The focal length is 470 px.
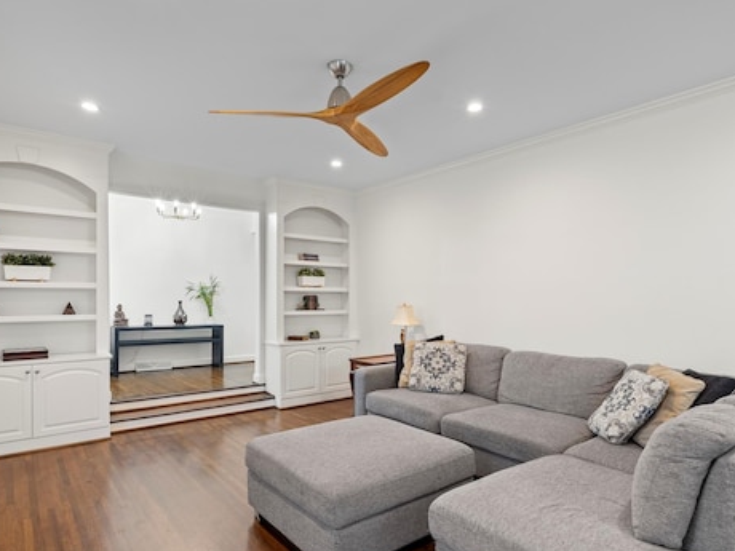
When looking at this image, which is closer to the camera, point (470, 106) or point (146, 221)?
point (470, 106)

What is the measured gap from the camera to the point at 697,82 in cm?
301

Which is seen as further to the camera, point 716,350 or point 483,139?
point 483,139

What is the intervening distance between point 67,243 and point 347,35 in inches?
134

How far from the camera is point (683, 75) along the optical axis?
2.93 metres

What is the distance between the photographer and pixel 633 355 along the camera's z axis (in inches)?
135

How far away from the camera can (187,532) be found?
2644mm

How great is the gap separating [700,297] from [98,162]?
5077 millimetres

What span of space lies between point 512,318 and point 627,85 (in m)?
2.08

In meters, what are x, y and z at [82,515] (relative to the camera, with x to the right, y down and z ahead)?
(-1.74, 1.47, 2.87)

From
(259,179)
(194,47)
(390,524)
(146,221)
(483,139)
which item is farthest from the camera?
(146,221)

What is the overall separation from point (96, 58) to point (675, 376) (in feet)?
12.6

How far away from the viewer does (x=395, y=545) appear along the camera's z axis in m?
2.25

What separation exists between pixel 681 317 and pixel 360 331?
3.87m

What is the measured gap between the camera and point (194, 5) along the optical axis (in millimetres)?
2334

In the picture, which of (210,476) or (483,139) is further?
(483,139)

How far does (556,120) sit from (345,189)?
10.2ft

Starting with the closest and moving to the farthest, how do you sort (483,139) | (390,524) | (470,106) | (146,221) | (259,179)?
(390,524) → (470,106) → (483,139) → (259,179) → (146,221)

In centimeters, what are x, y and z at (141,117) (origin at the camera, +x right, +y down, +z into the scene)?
(-174, -121, 376)

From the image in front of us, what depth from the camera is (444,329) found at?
499 cm

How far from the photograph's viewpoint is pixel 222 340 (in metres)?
8.48

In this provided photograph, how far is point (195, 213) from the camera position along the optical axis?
5.87 metres

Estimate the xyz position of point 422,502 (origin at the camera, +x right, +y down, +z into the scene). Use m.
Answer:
(0.29, 1.18, 2.37)
